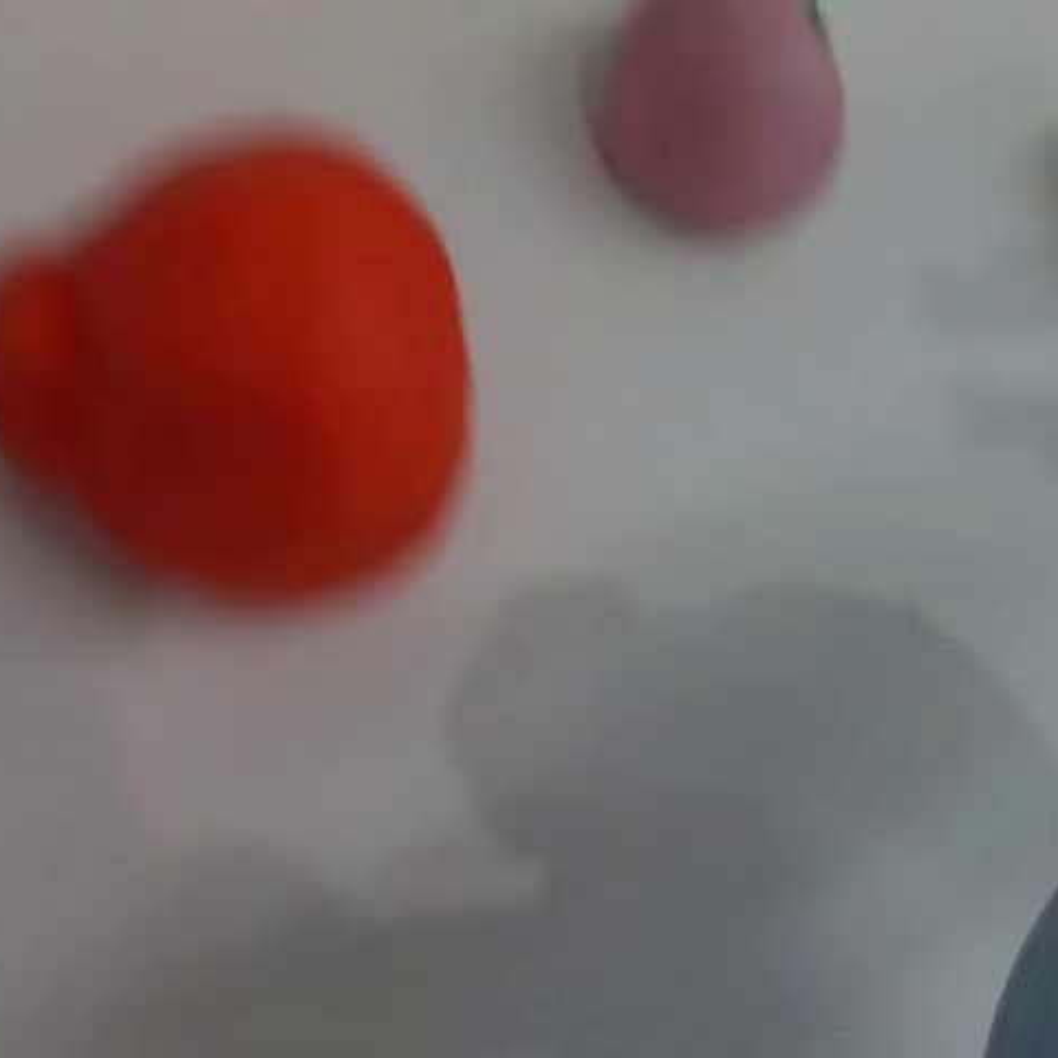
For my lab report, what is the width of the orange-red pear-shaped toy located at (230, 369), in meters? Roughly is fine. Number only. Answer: 0.08
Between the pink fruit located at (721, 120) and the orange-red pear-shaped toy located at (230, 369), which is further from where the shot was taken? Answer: pink fruit
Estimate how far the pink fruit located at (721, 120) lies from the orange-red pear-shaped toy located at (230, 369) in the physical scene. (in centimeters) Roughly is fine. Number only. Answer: 14
